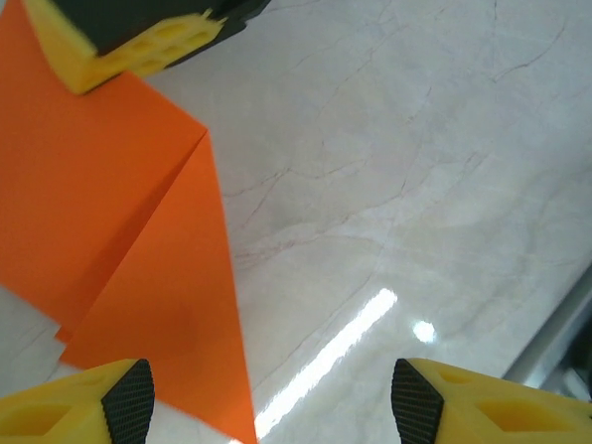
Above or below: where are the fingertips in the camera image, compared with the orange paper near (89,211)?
In the camera image, the fingertips are below the orange paper near (89,211).
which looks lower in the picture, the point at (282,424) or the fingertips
The point at (282,424) is lower in the picture.
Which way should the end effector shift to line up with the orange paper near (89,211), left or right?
Should be left.
